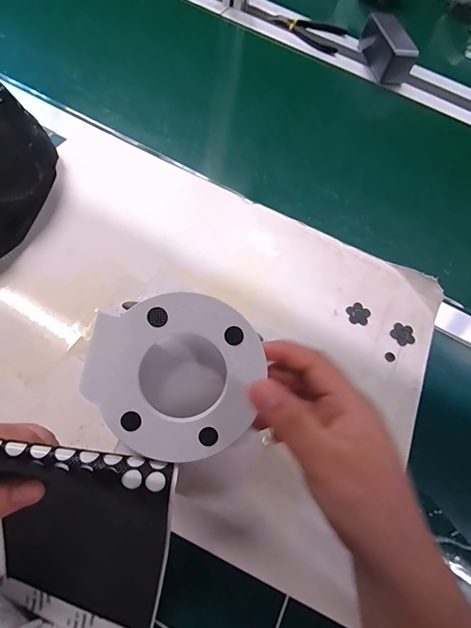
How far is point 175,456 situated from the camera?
0.627ft

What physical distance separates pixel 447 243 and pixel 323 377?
382 millimetres

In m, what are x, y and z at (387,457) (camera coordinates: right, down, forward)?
(0.073, 0.069, 0.167)

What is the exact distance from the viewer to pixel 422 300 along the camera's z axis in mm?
400

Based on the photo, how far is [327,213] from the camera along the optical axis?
1.507 ft

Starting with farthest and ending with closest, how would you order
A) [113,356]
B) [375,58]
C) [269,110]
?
[269,110], [375,58], [113,356]

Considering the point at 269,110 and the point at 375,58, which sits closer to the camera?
the point at 375,58

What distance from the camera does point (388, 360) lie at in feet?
1.189

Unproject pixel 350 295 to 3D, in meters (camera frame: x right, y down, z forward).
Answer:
(0.130, -0.020, 0.393)

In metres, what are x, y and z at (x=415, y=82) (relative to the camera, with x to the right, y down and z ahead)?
(0.331, -0.425, 0.639)

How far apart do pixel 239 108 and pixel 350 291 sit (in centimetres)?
67.8

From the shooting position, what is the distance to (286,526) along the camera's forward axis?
27.8 cm

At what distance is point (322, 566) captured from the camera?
265 millimetres

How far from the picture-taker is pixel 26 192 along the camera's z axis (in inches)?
14.41

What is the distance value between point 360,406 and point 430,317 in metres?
0.264

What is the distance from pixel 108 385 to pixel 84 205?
0.284m

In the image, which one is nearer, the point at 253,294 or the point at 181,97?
the point at 253,294

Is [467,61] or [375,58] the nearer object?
[375,58]

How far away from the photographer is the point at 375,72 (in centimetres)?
65.1

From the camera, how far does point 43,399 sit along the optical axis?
0.295 meters

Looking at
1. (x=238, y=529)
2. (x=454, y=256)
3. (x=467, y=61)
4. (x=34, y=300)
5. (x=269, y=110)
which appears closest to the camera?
(x=238, y=529)

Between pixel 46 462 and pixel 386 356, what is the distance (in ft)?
1.042

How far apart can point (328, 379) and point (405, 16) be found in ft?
3.904
